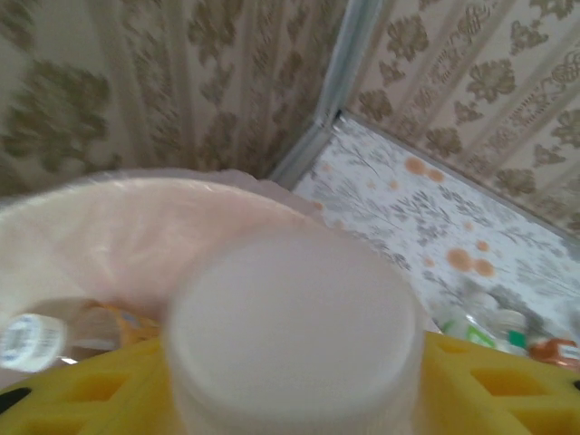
**Question:** Does the white cap @ (33,340) appear on the left or right relative to the tool tip?
**Answer:** left

**Question:** How far from the camera would you say the white cap @ (33,340) is? Use centimeters.
**Answer:** 19.4

